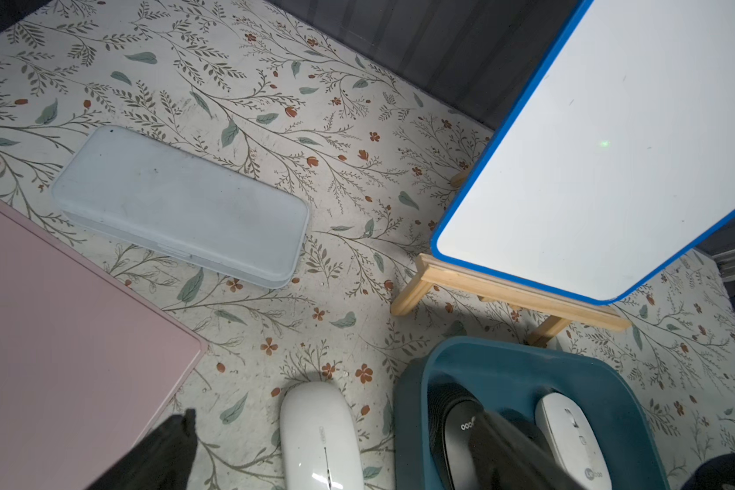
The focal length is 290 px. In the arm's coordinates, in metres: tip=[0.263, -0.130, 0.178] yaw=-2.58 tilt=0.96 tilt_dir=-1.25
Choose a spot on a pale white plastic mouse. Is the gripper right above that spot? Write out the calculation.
Pale white plastic mouse: pixel (561, 417)
Spot straight below the gripper: (263, 419)
Gap right in the image ≈ 0.295 m
Gap up in the image ≈ 0.000 m
Image right, in the arm's axes = (cos(yaw), sin(yaw)) = (cos(-2.58), sin(-2.58)) = (-0.846, -0.533)
Image up, in the arm's axes = (-sin(yaw), cos(yaw)) = (0.533, -0.846)
Move = gap right × image right + gap up × image up = 0.295 × (-0.846, -0.533) + 0.000 × (0.533, -0.846) = (-0.250, -0.157) m
New position = tip + move = (0.263, -0.130) + (-0.250, -0.157) = (0.013, -0.287) m
Length of the move = √((-0.250)² + (-0.157)²) = 0.295 m
Lined up (within 0.02 m)? 0.295 ≥ 0.02, so no
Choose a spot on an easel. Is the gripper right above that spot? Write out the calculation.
Easel: pixel (566, 310)
Spot straight below the gripper: (263, 419)
Gap right in the image ≈ 0.255 m
Gap up in the image ≈ 0.083 m
Image right, in the arm's axes = (cos(yaw), sin(yaw)) = (cos(-2.58), sin(-2.58)) = (-0.846, -0.533)
Image up, in the arm's axes = (-sin(yaw), cos(yaw)) = (0.533, -0.846)
Move = gap right × image right + gap up × image up = 0.255 × (-0.846, -0.533) + 0.083 × (0.533, -0.846) = (-0.171, -0.206) m
New position = tip + move = (0.263, -0.130) + (-0.171, -0.206) = (0.092, -0.336) m
Length of the move = √((-0.171)² + (-0.206)²) = 0.268 m
Lined up (within 0.02 m)? 0.268 ≥ 0.02, so no
